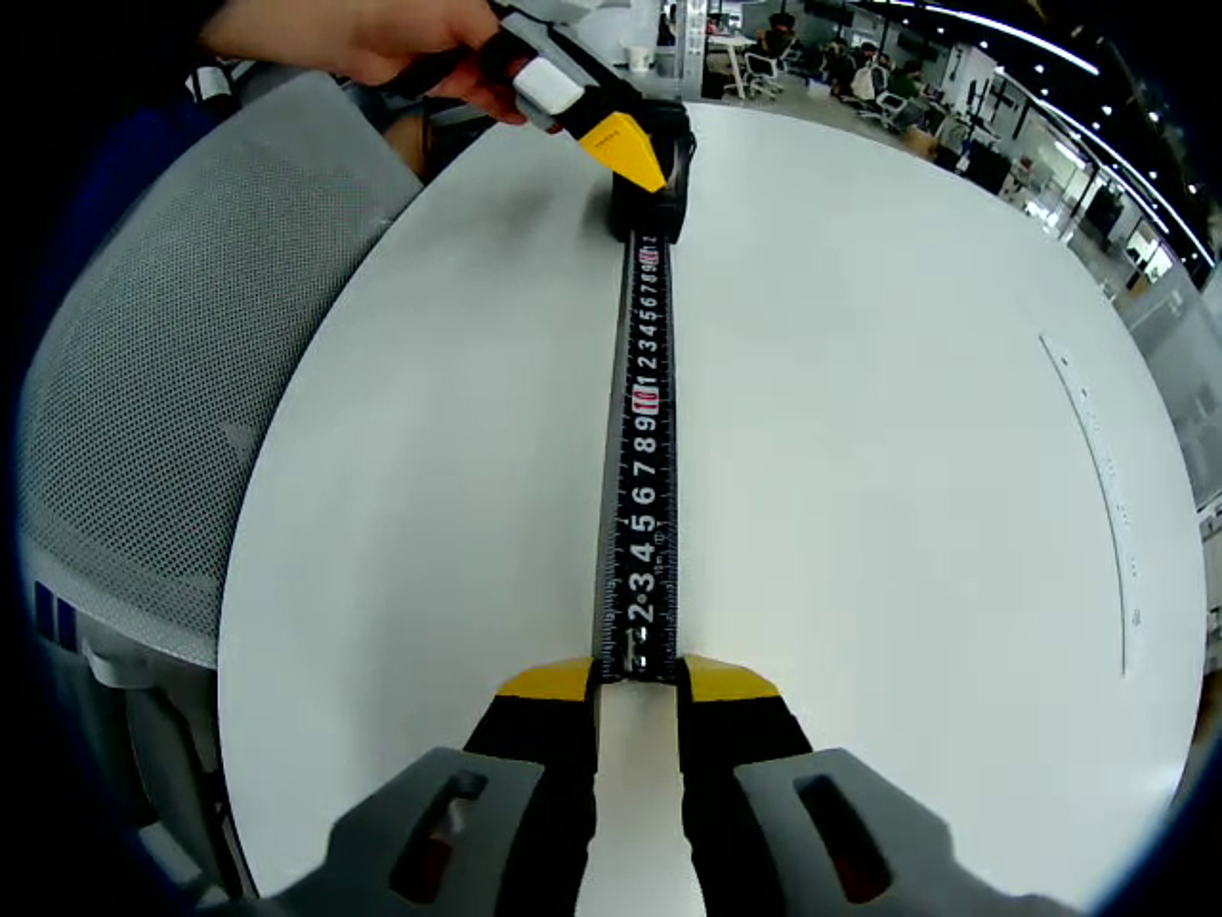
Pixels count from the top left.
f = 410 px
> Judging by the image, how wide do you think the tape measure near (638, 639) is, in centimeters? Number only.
2.2
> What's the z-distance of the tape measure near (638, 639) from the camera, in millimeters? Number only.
111
